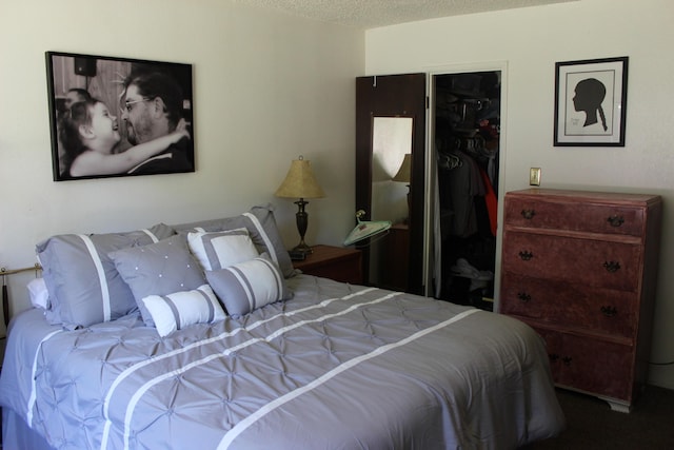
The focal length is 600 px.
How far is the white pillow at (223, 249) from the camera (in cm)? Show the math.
Edge pixels: (191, 252), (254, 243)
Actual span ~ 32.0 cm
Span in pixels = sqrt((254 - 191)**2 + (252 - 243)**2) = 64 px
Depth = focal length * actual span / span in pixels = 600 * 32.0 / 64 = 300.0 cm
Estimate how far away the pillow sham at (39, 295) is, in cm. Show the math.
Edge pixels: (37, 277), (45, 309)
Actual span ~ 15.4 cm
Span in pixels = sqrt((45 - 37)**2 + (309 - 277)**2) = 33 px
Depth = focal length * actual span / span in pixels = 600 * 15.4 / 33 = 280.0 cm
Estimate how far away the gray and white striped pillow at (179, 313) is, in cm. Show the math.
Edge pixels: (151, 317), (217, 298)
Actual span ~ 30.1 cm
Span in pixels = sqrt((217 - 151)**2 + (317 - 298)**2) = 69 px
Depth = focal length * actual span / span in pixels = 600 * 30.1 / 69 = 261.7 cm
